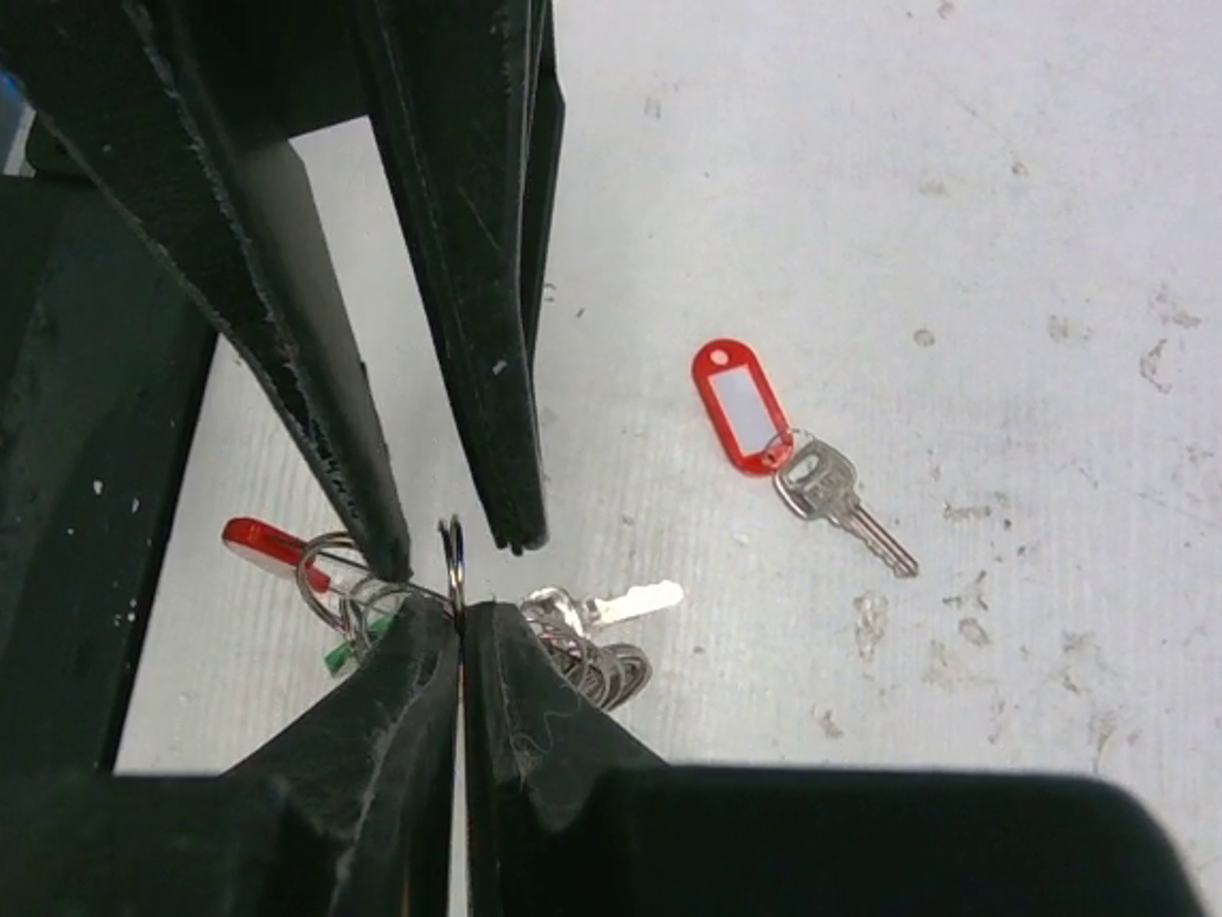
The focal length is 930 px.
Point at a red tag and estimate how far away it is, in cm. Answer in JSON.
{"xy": [745, 410], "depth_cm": 30.6}
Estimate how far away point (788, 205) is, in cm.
32.7
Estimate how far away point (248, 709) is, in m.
0.289
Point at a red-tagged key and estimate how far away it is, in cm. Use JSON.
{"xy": [280, 564], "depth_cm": 29.6}
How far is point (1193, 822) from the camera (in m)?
0.273
